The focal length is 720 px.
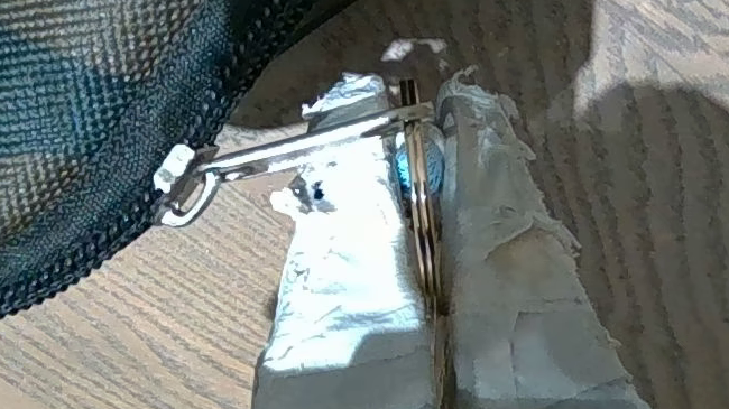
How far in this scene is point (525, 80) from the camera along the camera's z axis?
25.1 centimetres

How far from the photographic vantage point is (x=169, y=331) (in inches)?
11.58

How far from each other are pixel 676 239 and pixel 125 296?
21.3cm

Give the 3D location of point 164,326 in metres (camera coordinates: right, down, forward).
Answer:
(-0.081, 0.049, 0.293)

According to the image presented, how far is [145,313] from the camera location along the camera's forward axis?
291mm

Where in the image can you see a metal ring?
(425, 211)

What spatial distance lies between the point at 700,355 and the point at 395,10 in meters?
0.179

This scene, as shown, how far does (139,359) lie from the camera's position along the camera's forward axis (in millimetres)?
300

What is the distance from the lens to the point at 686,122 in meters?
0.257

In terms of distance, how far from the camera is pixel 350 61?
25.0 centimetres

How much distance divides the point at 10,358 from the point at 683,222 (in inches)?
10.73

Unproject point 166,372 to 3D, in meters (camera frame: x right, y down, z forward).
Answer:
(-0.082, 0.069, 0.301)

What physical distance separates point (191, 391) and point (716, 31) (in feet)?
0.798

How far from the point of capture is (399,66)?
250 millimetres

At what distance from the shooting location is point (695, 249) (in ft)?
0.891
